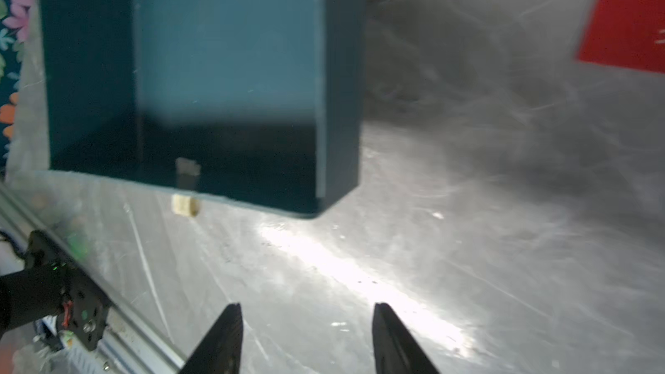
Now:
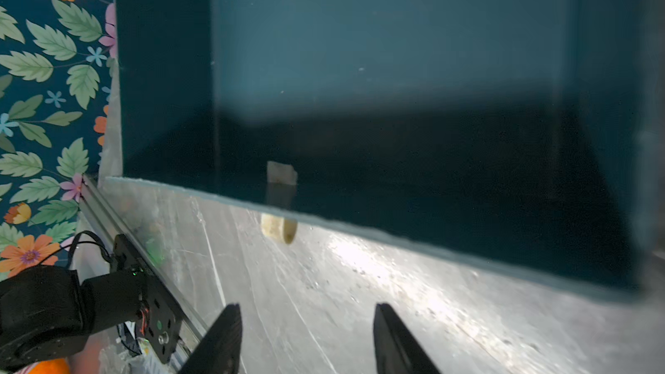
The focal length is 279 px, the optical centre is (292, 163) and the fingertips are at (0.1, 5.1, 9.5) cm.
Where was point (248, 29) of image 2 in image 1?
[166, 46]
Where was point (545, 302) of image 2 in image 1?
[381, 252]
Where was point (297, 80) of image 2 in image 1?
[208, 93]
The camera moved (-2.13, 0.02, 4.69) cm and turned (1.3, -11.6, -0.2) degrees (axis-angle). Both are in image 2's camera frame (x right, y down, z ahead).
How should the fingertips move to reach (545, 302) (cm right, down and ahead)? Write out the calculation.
Same point in image 1: (381, 252)
Lens distortion: small
Corrected for the turn = (381, 252) rotated by (-1.3, 11.6, 0.2) degrees = (449, 268)
Shift in x = 449 - 545 = -96 px
Pixels from centre = 449 - 292 = 157 px
Depth = (focal length * move right - pixels from centre * move ahead) / shift = (279 * (-2.13) - 157 * 4.69) / (-96) = (-594.27 - 736.33) / (-96) = -1330.6 / (-96) = 13.9 cm
Right of the camera ≈ 12.6 cm
Down from the camera ≈ 6.5 cm
Offset = (right, down, depth) - fingertips = (12.6, 6.5, 13.9) - (0.1, 5.1, 9.5) = (12.5, 1.4, 4.4) cm
Between the fingers? no
